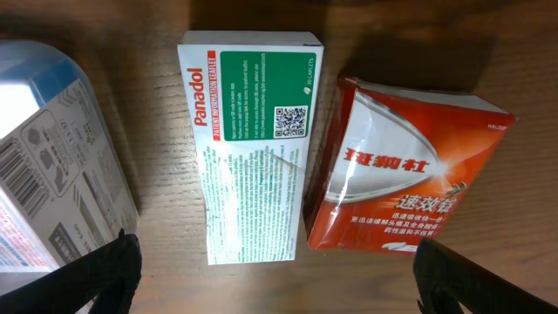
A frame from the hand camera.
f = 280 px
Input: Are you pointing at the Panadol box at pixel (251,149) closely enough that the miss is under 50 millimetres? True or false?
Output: True
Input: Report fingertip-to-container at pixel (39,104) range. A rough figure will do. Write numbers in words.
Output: Ninety-five millimetres
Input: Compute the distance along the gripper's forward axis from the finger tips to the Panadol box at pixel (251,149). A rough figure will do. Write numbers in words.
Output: Thirty-five millimetres
